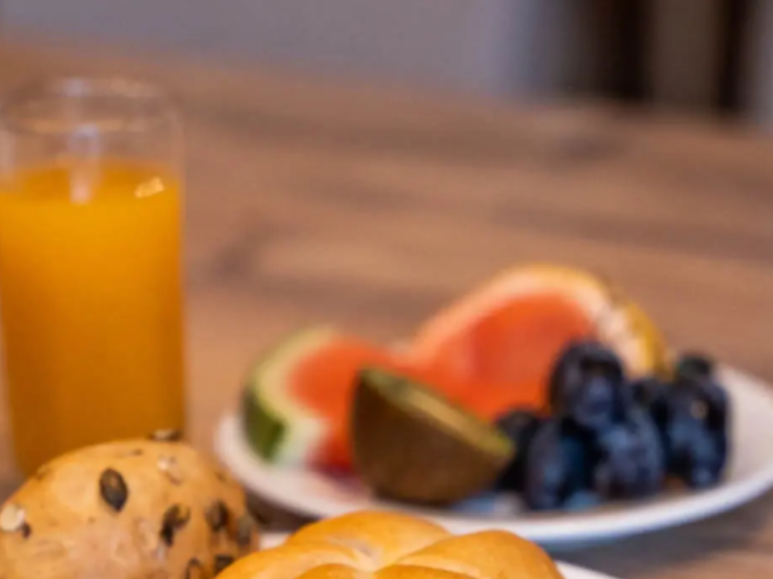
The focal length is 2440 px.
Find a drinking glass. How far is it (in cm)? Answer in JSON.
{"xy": [87, 261], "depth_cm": 73.0}
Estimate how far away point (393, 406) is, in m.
0.710
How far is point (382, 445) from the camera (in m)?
0.718
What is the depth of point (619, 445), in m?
0.713
